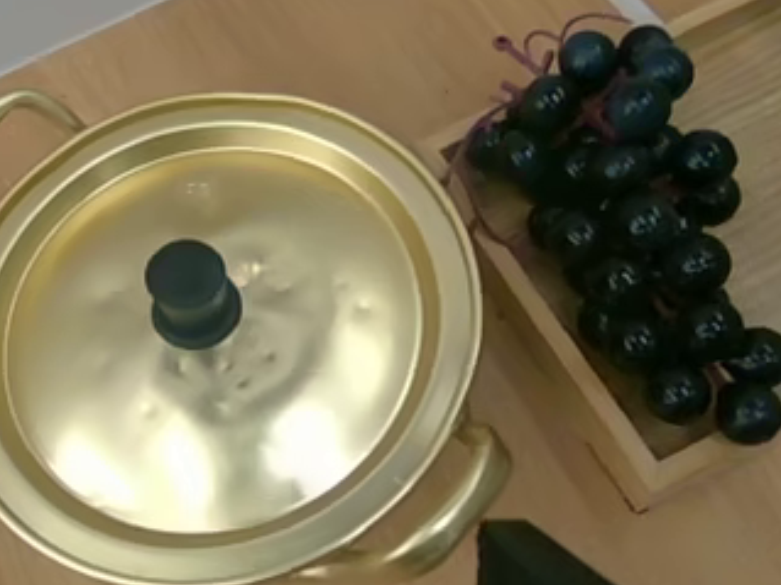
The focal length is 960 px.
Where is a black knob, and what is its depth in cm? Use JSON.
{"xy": [194, 287], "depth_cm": 27.0}
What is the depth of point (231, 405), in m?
0.281
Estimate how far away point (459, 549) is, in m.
0.330
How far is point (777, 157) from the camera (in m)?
0.373
